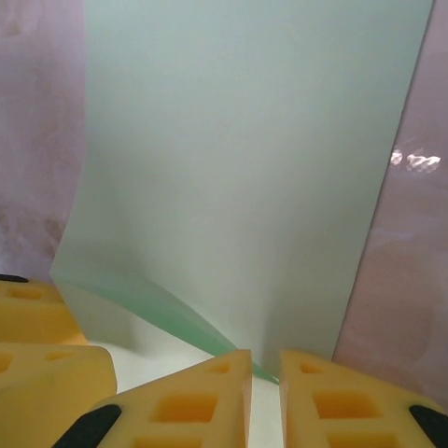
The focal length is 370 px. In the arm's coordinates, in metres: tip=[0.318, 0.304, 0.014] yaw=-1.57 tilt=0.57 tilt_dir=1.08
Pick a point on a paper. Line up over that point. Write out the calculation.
Paper: pixel (242, 119)
Going straight down, the gripper lands at: (275, 358)
Offset right in the image ≈ -0.007 m
Offset up in the image ≈ 0.061 m
Image right, in the arm's axes = (cos(yaw), sin(yaw)) = (cos(-1.57), sin(-1.57)) = (0.001, -1.000)
Image up, in the arm's axes = (-sin(yaw), cos(yaw)) = (1.000, 0.001)
Move = offset right × image right + offset up × image up = -0.007 × (0.001, -1.000) + 0.061 × (1.000, 0.001) = (0.061, 0.007) m
New position = tip + move = (0.318, 0.304) + (0.061, 0.007) = (0.379, 0.311) m
Length of the move = √(0.061² + 0.007²) = 0.061 m
Lined up before moving (within 0.02 m)? 0.061 ≥ 0.02, so no
